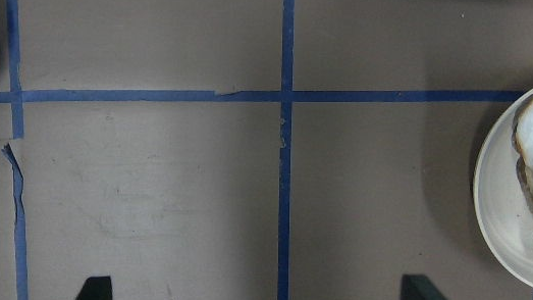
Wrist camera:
Q: What's the horizontal offset of the plate located at x=498, y=187 from the tool tip in this view, in m? Answer in a sentence.
A: The lateral move that lines the hand up with the plate located at x=498, y=187 is 0.239 m to the right.
Q: How deep is the plate located at x=498, y=187 relative to the fingertips, in the gripper's pointing direction, in m? Answer in a sentence.
A: Only counting the approach direction, the plate located at x=498, y=187 is forward of the fingertip plane by 0.262 m.
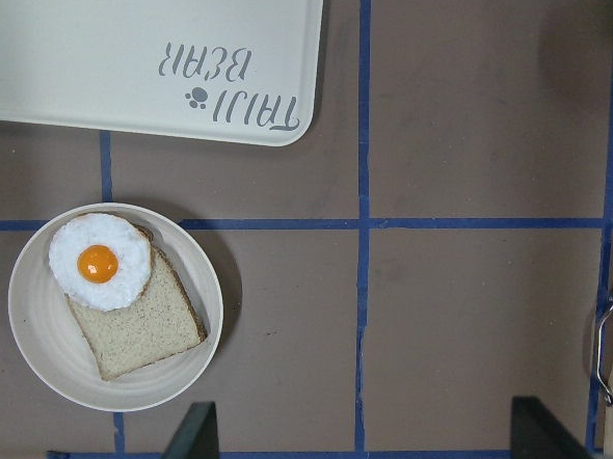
Q: What's the horizontal offset of the plate located at x=43, y=370 from the tool tip in this view, in m? Answer in a sentence.
A: The lateral move that lines the hand up with the plate located at x=43, y=370 is 0.279 m to the left.
Q: How deep is the plate located at x=43, y=370 relative to the fingertips, in the gripper's pointing direction, in m? Answer in a sentence.
A: Only counting the approach direction, the plate located at x=43, y=370 is forward of the fingertip plane by 0.283 m.
